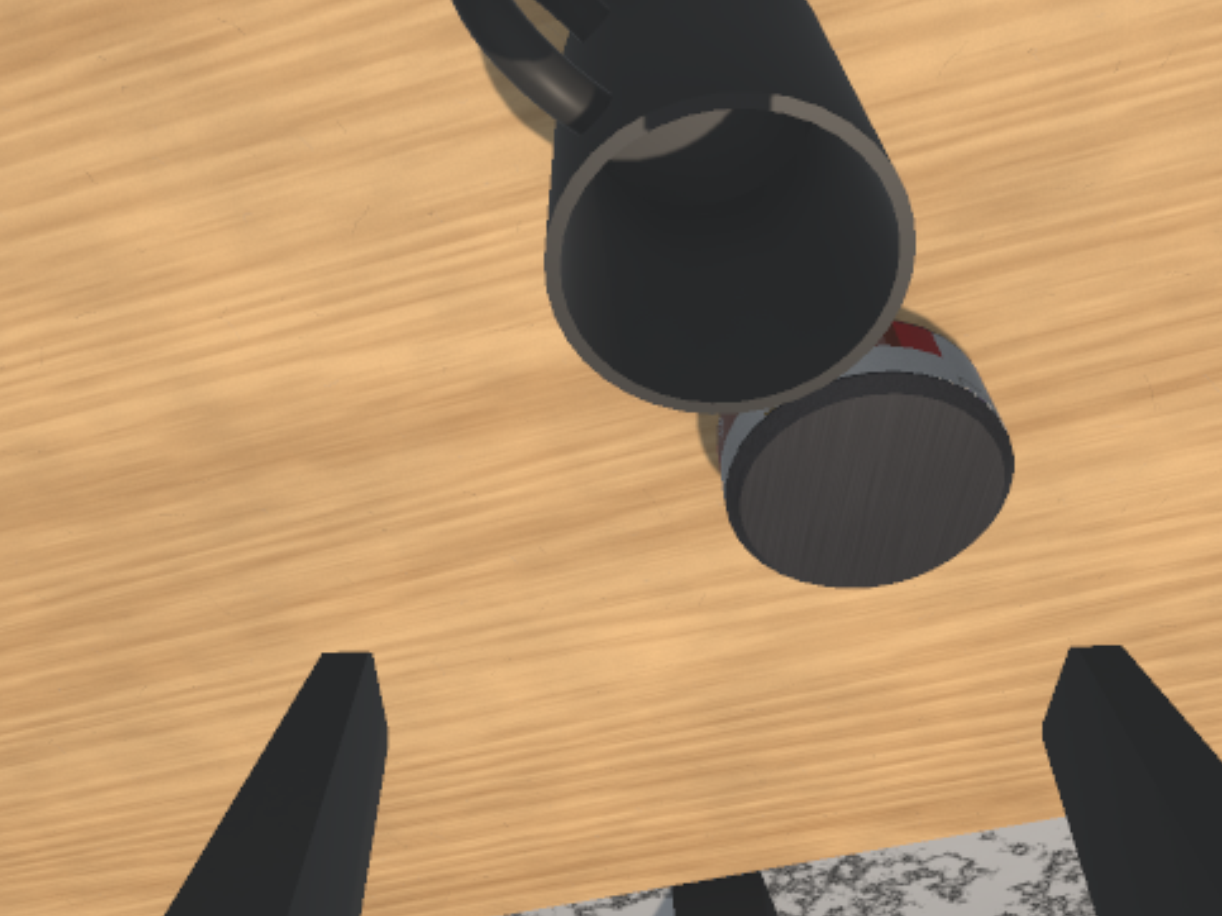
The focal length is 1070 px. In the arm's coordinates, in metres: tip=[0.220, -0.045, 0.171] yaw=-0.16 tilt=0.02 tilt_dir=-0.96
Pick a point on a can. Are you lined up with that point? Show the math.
Can: pixel (871, 466)
Where the gripper would land: (648, 44)
Error right in the image ≈ 0.064 m
Error up in the image ≈ -0.112 m
Image right, in the arm's axes = (cos(yaw), sin(yaw)) = (cos(-0.16), sin(-0.16)) = (0.987, -0.159)
Image up, in the arm's axes = (-sin(yaw), cos(yaw)) = (0.159, 0.987)
Move = error right * image right + error up * image up = 0.064 * (0.987, -0.159) + (-0.112) * (0.159, 0.987) = (0.045, -0.121) m
New position = tip + move = (0.220, -0.045) + (0.045, -0.121) = (0.265, -0.166) m
Distance to move = sqrt(0.045^2 + (-0.121)^2) = 0.129 m
Lined up (within 0.02 m)? 0.129 >= 0.02, so no
